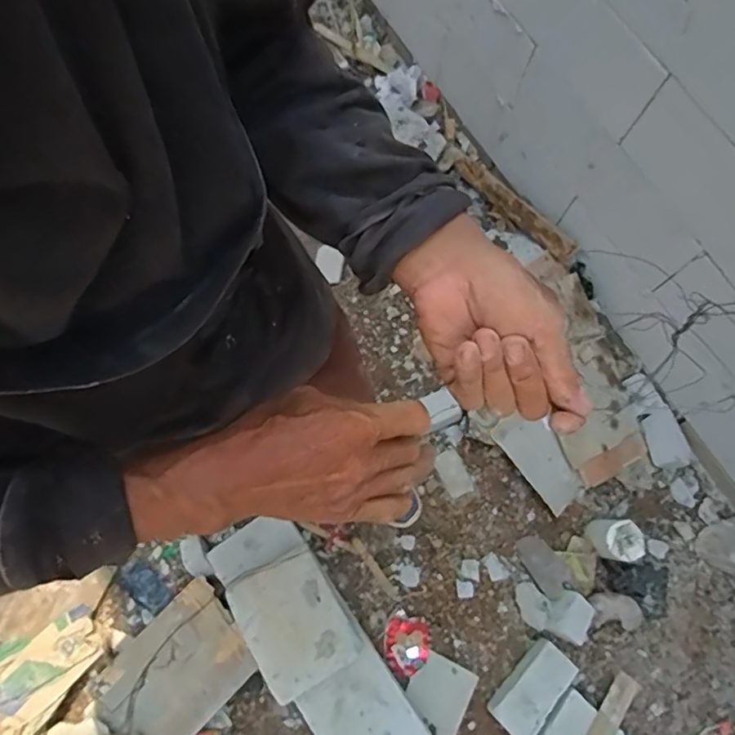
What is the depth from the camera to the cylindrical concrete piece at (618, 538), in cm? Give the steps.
Opposite edges: (586, 538), (645, 538)
Physical size across the line of sight: about 13.4 cm
Size in pixels = 645 - 586 = 59 px
Focal length: about 570 px
Depth = focal length * physical size / size in pixels = 570 * 13.4 / 59 = 129.5 cm
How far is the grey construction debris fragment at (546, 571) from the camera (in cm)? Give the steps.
Opposite edges: (523, 537), (562, 595)
Physical size across the line of sight: about 16.3 cm
Size in pixels = sqrt((562 - 523)^2 + (595 - 537)^2) = 70 px
Depth = focal length * physical size / size in pixels = 570 * 16.3 / 70 = 132.7 cm
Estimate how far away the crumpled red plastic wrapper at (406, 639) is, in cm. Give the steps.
Opposite edges: (402, 610), (402, 677)
Physical size across the line of sight: about 15.1 cm
Size in pixels = 677 - 610 = 67 px
Depth = focal length * physical size / size in pixels = 570 * 15.1 / 67 = 128.5 cm
